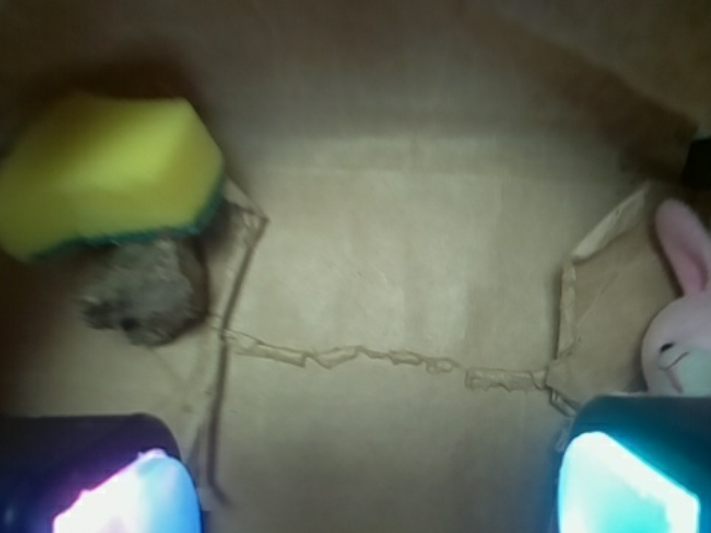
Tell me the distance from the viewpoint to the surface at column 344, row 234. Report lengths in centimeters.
approx. 16.0 cm
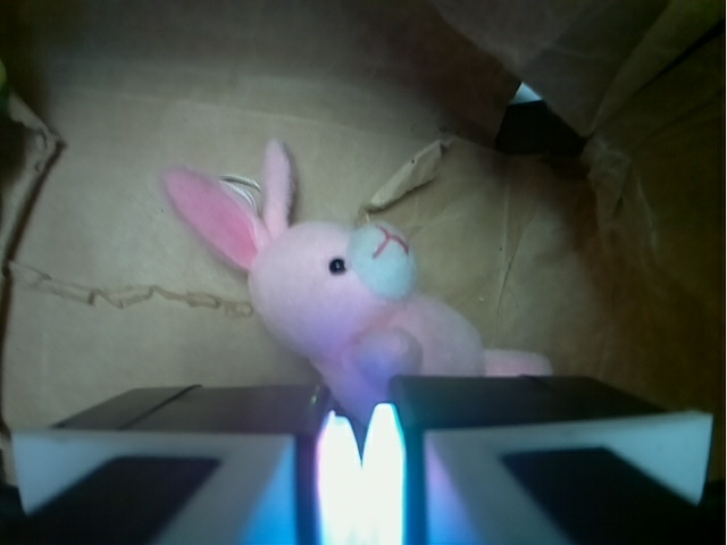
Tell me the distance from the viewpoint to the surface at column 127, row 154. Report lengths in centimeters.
approx. 11.0 cm
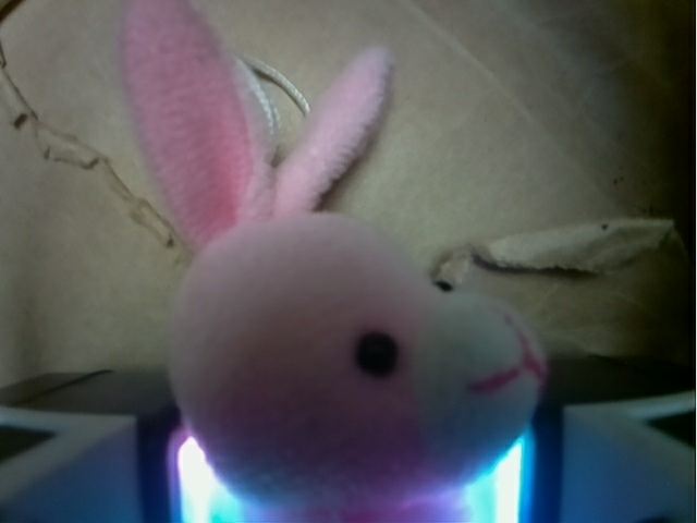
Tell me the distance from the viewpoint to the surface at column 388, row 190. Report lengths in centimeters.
approx. 6.6 cm
